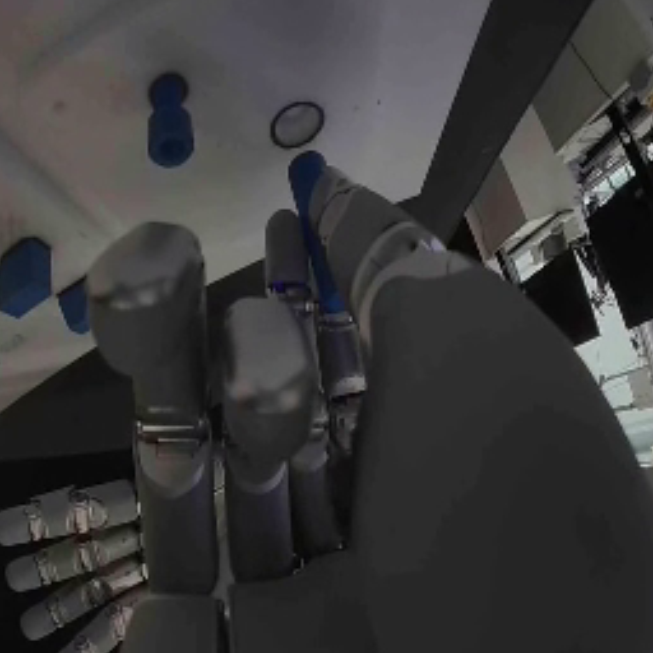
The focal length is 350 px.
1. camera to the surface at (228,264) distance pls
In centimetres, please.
Estimated at 21.2 cm.
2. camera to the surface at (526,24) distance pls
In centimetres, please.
Estimated at 11.8 cm.
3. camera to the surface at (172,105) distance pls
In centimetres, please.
Estimated at 8.7 cm.
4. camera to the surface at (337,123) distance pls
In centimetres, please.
Estimated at 13.9 cm.
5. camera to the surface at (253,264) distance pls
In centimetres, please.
Estimated at 23.3 cm.
